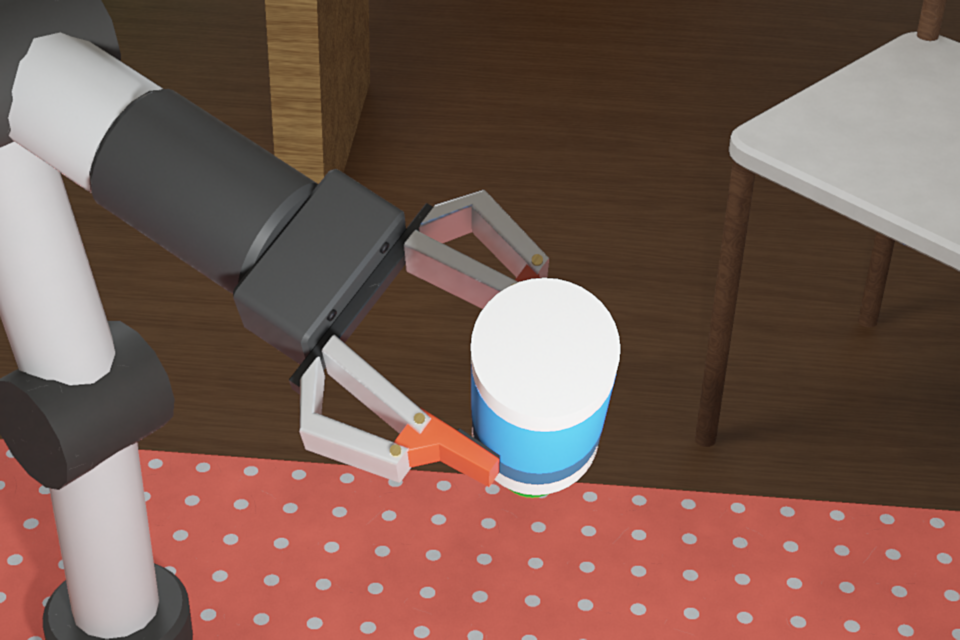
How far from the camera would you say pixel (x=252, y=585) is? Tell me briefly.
Close to 103.7 cm.
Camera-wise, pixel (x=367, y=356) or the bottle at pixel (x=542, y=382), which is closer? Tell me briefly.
Should be the bottle at pixel (x=542, y=382).
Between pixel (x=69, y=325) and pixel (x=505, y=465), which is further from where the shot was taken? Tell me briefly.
That would be pixel (x=69, y=325).
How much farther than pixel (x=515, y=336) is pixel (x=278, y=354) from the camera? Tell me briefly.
Close to 170.9 cm.
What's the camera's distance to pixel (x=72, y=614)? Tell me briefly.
Roughly 96.7 cm from the viewpoint.
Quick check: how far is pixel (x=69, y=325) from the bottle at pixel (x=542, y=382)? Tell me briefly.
Looks like 37.4 cm.
